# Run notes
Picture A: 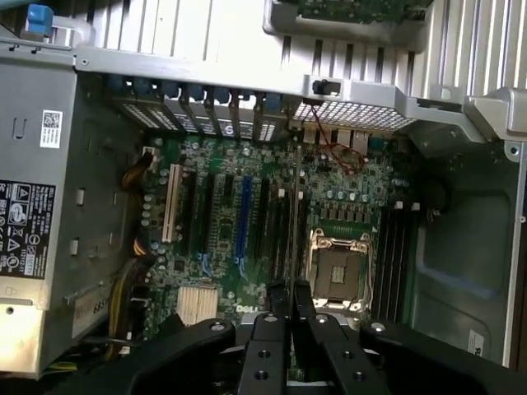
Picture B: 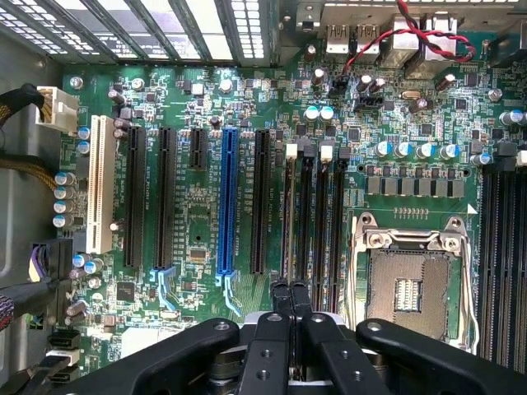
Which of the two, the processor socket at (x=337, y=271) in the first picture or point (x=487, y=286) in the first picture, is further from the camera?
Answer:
Farther: the processor socket at (x=337, y=271) in the first picture
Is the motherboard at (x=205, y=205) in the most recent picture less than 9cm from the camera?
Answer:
No.
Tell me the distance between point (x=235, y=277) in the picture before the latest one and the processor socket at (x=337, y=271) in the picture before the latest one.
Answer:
They're about 11.8cm apart.
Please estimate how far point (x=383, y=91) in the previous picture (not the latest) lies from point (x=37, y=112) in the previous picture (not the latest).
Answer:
Looks like 24.0cm.
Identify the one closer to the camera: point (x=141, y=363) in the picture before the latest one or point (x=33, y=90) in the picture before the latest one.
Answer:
Pretty sure it's point (x=141, y=363) in the picture before the latest one.
